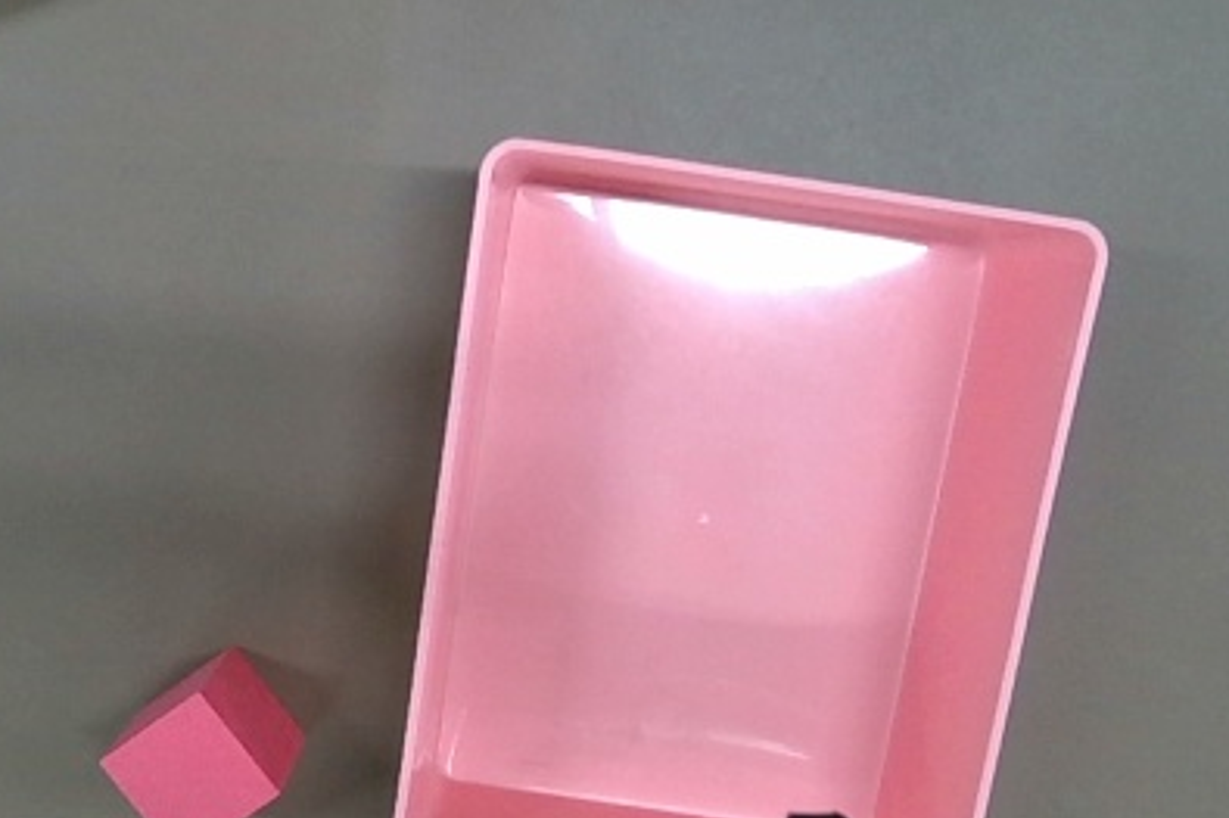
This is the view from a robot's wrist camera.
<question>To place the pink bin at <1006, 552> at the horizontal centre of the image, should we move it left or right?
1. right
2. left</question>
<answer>2.</answer>
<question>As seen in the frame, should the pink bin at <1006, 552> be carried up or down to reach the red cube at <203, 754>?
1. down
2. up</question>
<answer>1.</answer>
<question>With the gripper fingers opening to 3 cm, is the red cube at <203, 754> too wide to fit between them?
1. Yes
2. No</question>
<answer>1.</answer>
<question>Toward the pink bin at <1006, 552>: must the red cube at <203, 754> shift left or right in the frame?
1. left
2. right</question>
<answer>2.</answer>
